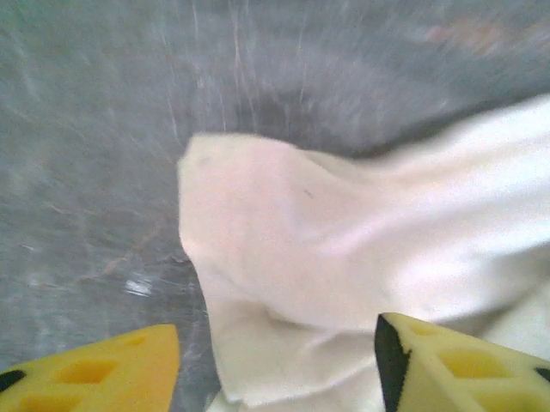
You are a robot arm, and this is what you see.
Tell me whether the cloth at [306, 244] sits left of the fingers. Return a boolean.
false

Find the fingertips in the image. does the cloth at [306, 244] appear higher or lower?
higher

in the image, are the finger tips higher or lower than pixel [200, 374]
higher

